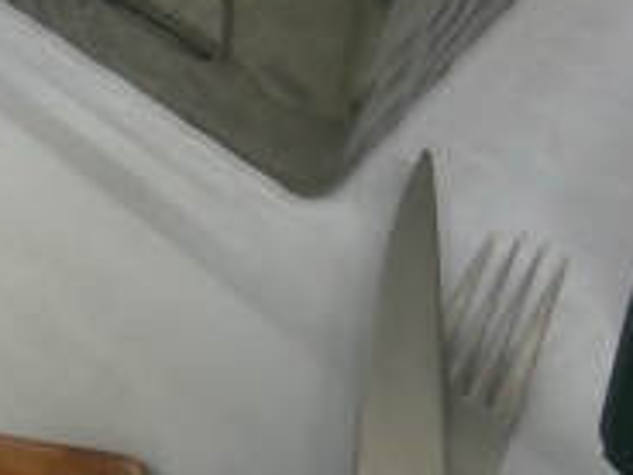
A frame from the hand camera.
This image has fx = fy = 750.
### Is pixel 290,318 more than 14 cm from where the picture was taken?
Yes

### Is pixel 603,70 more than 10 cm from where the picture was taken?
Yes

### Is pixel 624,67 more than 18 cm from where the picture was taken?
Yes

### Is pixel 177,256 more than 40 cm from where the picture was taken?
No

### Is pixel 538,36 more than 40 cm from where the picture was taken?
No

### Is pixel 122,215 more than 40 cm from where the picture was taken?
No

